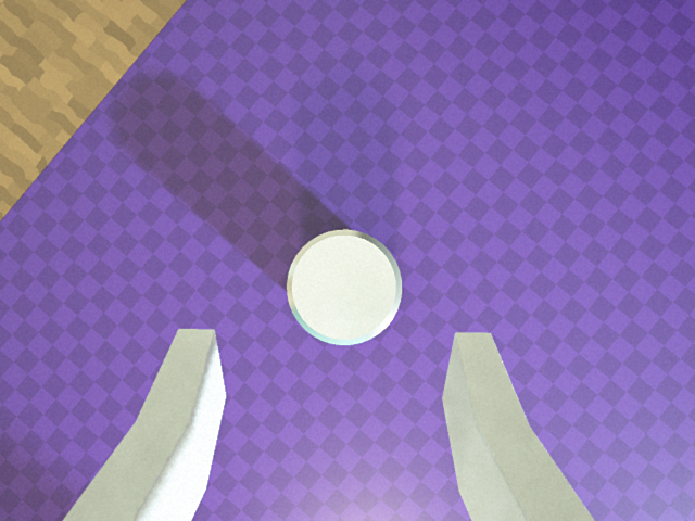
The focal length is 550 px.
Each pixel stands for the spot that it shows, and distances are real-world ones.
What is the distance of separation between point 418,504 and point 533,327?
0.17 metres

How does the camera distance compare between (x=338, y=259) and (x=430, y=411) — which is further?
(x=430, y=411)

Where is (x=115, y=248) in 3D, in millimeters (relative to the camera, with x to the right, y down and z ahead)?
(-197, -11, 467)

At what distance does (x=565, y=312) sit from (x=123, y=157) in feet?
1.29

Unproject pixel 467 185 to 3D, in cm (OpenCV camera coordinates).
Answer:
(10.0, -6.3, 45.8)

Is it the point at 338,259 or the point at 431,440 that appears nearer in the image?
the point at 338,259

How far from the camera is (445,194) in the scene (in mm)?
458

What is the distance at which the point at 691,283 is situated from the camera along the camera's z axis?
17.58 inches

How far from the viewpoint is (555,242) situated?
453 millimetres

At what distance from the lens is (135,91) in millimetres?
473

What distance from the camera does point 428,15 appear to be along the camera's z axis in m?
0.47

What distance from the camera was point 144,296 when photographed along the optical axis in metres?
0.46

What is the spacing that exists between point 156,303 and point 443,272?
24.2cm

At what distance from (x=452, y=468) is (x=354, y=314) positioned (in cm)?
18.7

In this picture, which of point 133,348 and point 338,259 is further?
point 133,348

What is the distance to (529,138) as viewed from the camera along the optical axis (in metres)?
0.46

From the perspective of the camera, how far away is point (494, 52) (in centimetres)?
46.3

